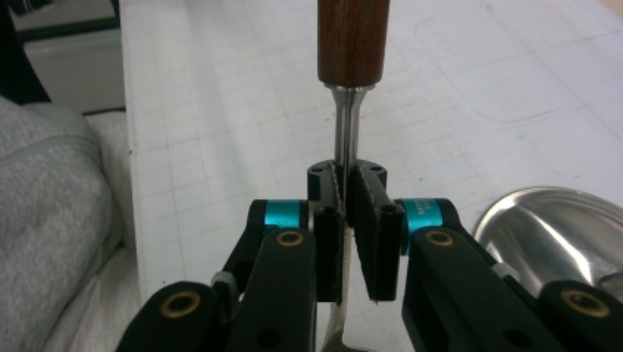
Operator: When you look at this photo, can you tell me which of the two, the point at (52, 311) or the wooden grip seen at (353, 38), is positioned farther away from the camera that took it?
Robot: The point at (52, 311)
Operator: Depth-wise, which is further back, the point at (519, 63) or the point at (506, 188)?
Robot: The point at (519, 63)
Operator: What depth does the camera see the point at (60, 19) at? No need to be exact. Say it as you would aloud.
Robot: One hundred twenty-eight centimetres
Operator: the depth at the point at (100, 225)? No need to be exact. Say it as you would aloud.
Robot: Twenty-four centimetres
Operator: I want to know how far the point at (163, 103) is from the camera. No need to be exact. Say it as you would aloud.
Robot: Twenty-seven centimetres
